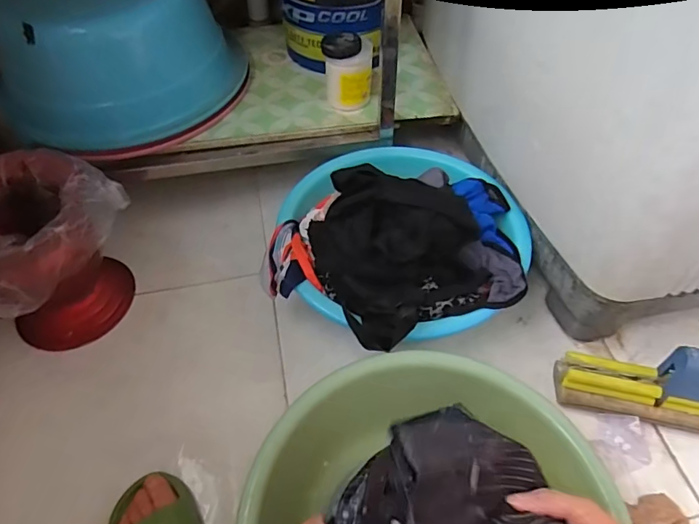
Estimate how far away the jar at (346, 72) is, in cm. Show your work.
Edge pixels: (343, 33), (354, 111)
Real size ≈ 14.0 cm
Size in the image = sqrt((354 - 343)^2 + (111 - 33)^2) = 79 px
Focal length ≈ 490 px
Depth = focal length * real size / size in the image = 490 * 14.0 / 79 = 86.8 cm
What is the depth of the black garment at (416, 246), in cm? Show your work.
Edge pixels: (326, 294), (500, 230)
Real size ≈ 24.9 cm
Size in the image = sqrt((500 - 326)^2 + (294 - 230)^2) = 185 px
Depth = focal length * real size / size in the image = 490 * 24.9 / 185 = 66.0 cm
